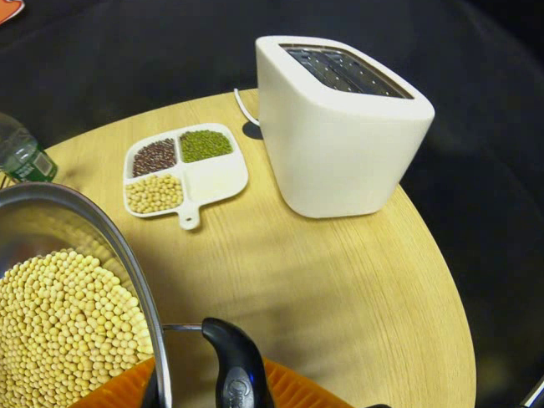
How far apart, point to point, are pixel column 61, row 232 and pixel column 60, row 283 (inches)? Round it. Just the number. 2
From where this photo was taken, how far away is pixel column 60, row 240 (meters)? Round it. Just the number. 0.16
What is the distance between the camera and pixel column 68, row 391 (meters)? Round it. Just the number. 0.10
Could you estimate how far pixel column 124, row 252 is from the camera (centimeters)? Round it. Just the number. 11
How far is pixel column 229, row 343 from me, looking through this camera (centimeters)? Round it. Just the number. 10
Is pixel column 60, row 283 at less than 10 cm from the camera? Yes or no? No
